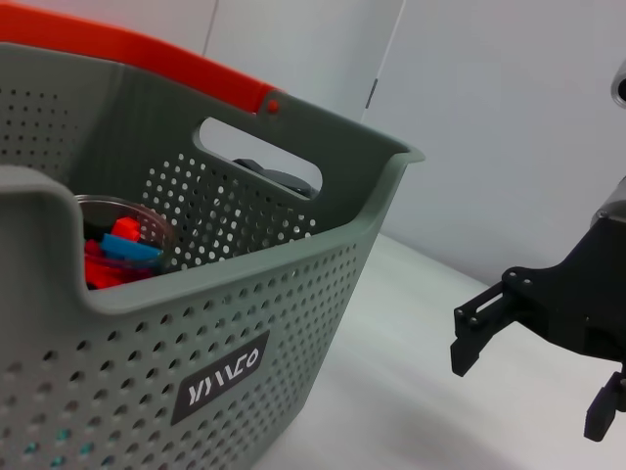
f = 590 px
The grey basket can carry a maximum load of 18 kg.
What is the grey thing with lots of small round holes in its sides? It's a plastic shopping-style basket.
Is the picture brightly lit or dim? Fairly brightly lit.
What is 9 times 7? 63
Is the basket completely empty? No, it isn't.
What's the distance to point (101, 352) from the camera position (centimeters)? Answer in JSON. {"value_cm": 17.0}
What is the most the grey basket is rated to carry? 18 kg
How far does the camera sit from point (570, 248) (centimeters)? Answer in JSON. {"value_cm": 77.7}
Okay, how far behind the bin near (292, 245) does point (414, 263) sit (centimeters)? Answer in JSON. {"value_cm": 55.2}
